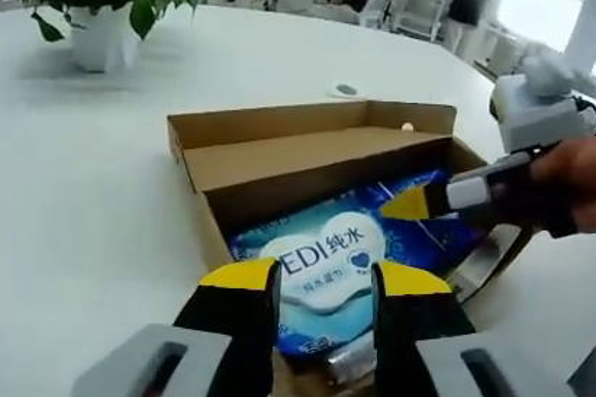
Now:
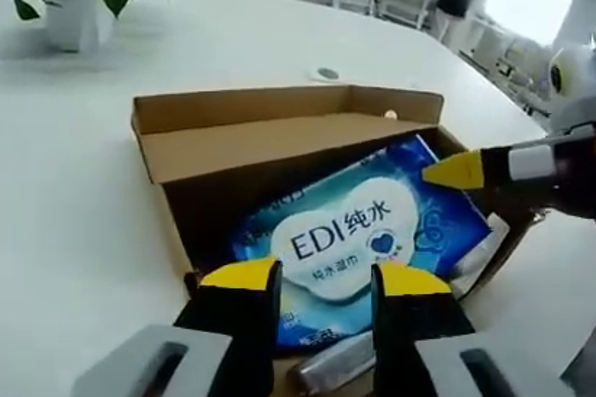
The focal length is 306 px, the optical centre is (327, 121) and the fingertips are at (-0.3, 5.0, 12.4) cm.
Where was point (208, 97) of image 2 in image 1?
[237, 115]
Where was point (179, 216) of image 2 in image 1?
[220, 222]
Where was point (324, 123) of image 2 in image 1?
[345, 137]
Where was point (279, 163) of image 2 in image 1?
[309, 172]
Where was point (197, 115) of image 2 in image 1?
[232, 130]
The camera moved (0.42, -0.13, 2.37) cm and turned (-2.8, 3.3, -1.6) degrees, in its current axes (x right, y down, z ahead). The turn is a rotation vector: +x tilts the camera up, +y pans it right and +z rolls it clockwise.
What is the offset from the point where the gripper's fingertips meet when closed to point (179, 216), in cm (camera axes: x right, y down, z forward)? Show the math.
Match in image 1: (220, 222)
Lens distortion: too large to triangulate
Depth ~ 17.9 cm
Right of the camera ~ -9.8 cm
Down from the camera ~ 6.3 cm
From the fingertips = (right, down, depth) - fingertips = (-9.8, 6.3, 17.9) - (-0.3, 5.0, 12.4) = (-9.5, 1.3, 5.5) cm
Is that point where the fingertips would close? no
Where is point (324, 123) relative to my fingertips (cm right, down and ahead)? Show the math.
Match in image 1: (345, 137)
Lens distortion: small
With the camera's turn undone = (345, 137) rotated by (2.8, -3.3, 1.6) degrees = (327, 122)
Shift in x = 327 - 324 = 3 px, too small to triangulate
Depth ~ 34.3 cm
Right of the camera = (x - centre x) * depth / focal length = (324 - 327) * 34.3 / 306 = -0.3 cm
Down from the camera = (y - centre y) * depth / focal length = (123 - 121) * 34.3 / 306 = 0.2 cm
From the fingertips = (right, down, depth) - fingertips = (-0.3, 0.2, 34.3) - (-0.3, 5.0, 12.4) = (0.0, -4.8, 21.9) cm
Is that point where the fingertips would close? no
